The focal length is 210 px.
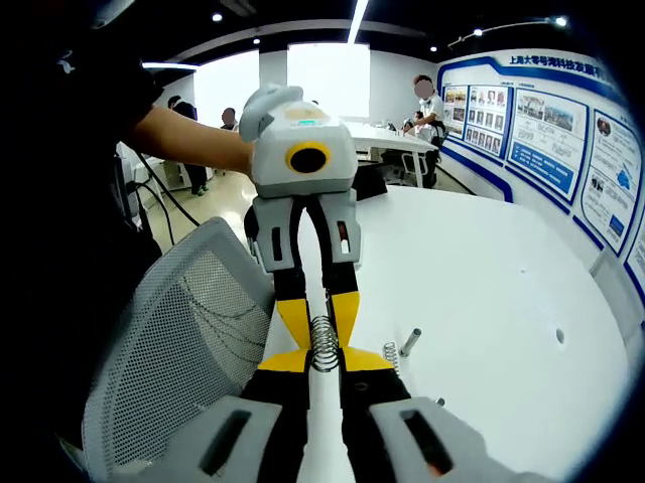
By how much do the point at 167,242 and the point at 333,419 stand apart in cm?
238.5

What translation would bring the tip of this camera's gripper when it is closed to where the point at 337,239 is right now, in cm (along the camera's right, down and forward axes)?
(0.4, -6.8, 3.2)

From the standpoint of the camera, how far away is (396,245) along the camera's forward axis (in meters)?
0.461

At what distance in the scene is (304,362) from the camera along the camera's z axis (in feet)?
0.290

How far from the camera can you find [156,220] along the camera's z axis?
2225mm

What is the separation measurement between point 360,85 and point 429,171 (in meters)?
2.653

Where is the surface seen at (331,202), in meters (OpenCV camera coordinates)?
(0.004, -0.037, 0.166)

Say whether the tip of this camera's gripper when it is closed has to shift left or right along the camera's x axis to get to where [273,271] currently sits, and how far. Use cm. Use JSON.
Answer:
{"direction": "left", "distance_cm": 4.2}

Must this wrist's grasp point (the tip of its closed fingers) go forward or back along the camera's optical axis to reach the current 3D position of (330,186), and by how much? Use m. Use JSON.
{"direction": "forward", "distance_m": 0.032}

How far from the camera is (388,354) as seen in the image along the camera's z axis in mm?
256

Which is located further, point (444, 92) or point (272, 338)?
point (444, 92)

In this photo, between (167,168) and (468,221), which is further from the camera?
(167,168)

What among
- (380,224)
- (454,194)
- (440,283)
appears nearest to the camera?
(440,283)

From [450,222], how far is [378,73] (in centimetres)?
436.4

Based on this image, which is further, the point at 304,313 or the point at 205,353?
the point at 205,353

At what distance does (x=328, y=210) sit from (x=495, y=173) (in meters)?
3.176

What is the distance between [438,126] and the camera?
2.053m

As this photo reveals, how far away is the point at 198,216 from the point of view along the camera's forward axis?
2239 mm

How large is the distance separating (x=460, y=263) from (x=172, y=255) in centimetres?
52.5

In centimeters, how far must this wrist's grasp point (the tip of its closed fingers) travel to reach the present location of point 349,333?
1.7

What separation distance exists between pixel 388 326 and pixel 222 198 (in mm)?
2903

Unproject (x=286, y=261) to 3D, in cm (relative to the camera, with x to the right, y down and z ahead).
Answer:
(-2.8, 0.9, 15.0)

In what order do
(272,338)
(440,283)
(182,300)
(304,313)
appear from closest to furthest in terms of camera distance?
(304,313), (182,300), (272,338), (440,283)

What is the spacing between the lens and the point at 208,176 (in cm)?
317.3

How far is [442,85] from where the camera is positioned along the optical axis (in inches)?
111.71

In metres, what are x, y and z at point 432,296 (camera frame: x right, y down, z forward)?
(0.190, 0.085, 0.340)

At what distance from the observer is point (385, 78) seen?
10.369 feet
